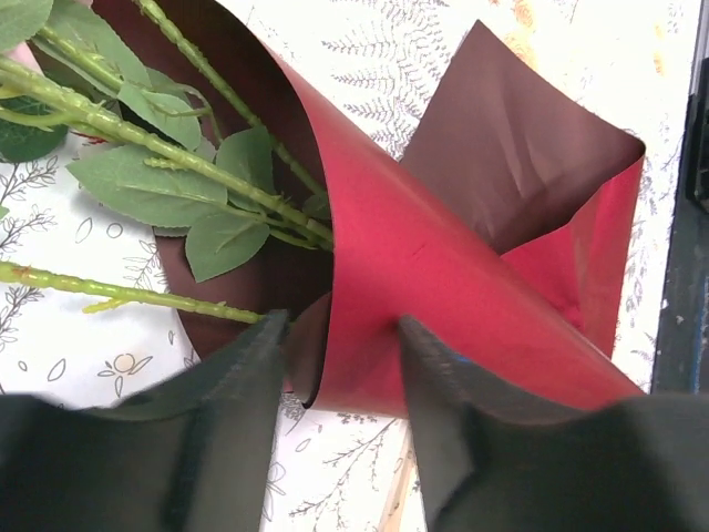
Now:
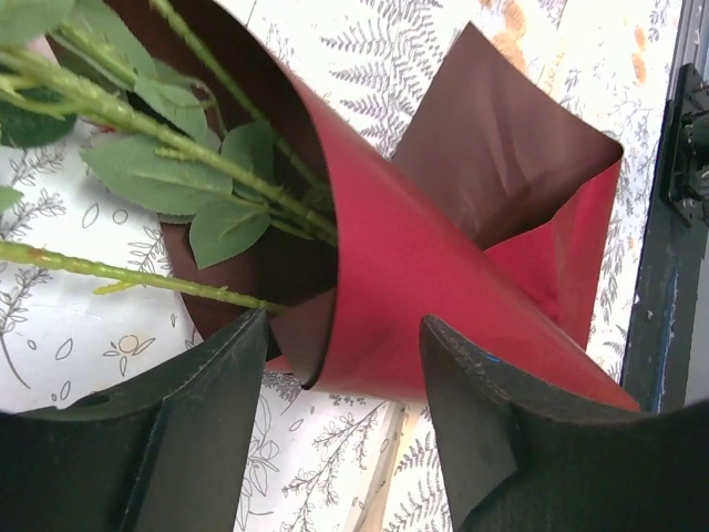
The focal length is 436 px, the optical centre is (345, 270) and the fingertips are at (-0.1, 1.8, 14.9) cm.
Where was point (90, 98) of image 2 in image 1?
[73, 107]
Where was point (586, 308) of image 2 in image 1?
[610, 314]
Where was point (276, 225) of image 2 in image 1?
[276, 236]
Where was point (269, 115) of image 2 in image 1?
[267, 120]
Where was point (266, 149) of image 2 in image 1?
[264, 156]
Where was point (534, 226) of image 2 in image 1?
[552, 229]
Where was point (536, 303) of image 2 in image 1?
[557, 309]
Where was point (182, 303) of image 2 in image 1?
[178, 320]
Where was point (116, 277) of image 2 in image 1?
[107, 294]
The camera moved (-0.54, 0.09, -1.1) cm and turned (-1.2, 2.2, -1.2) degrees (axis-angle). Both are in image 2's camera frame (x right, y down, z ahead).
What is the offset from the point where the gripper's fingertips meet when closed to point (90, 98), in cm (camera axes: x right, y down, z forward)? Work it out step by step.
Match in image 1: (73, 107)
Lens distortion: small
Corrected for the turn = (73, 107) rotated by (1.2, -2.2, 1.2) degrees = (50, 86)
Parallax in x = 50 - 90 = -40 px
Pixels from centre = 50 - 345 = -295 px
Depth = (focal length * move right - pixels from centre * move ahead) / parallax = (436 * (-0.54) - (-295) * (-1.1)) / (-40) = (-235.44 - 324.5) / (-40) = -559.94 / (-40) = 14.0 cm
Right of the camera = (x - centre x) * depth / focal length = (90 - 345) * 14.0 / 436 = -8.2 cm
Down from the camera = (y - centre y) * depth / focal length = (98 - 270) * 14.0 / 436 = -5.5 cm
From the fingertips = (right, down, depth) - fingertips = (-8.2, -5.5, 14.0) - (-0.1, 1.8, 14.9) = (-8.1, -7.3, -0.9) cm
Between the fingers? no
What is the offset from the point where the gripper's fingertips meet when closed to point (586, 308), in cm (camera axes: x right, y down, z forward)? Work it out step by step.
Match in image 1: (610, 314)
Lens distortion: small
Corrected for the turn = (610, 314) rotated by (1.2, -2.2, 1.2) degrees = (586, 309)
Parallax in y = 309 - 308 = 1 px, too small to triangulate
Estimated depth: about 33.3 cm
Right of the camera: about 18.6 cm
Down from the camera: about 3.0 cm
From the fingertips = (right, down, depth) - fingertips = (18.6, 3.0, 33.3) - (-0.1, 1.8, 14.9) = (18.7, 1.2, 18.4) cm
Between the fingers? no
